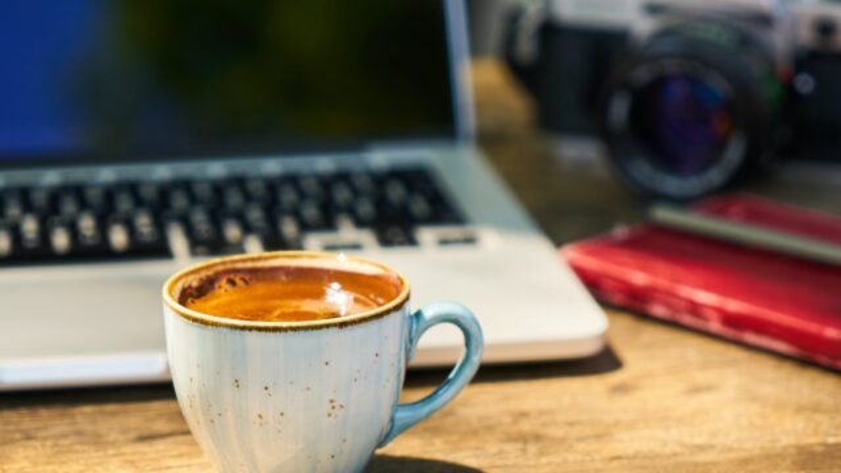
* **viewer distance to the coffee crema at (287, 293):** 25.4 in
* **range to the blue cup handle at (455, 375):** 25.7 in
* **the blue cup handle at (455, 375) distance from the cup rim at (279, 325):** 3.2 in
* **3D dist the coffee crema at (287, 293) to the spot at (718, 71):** 15.4 in
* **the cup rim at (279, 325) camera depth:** 23.6 in
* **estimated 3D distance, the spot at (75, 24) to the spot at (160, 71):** 1.9 in
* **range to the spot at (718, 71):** 38.2 in
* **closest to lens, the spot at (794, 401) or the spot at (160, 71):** the spot at (794, 401)
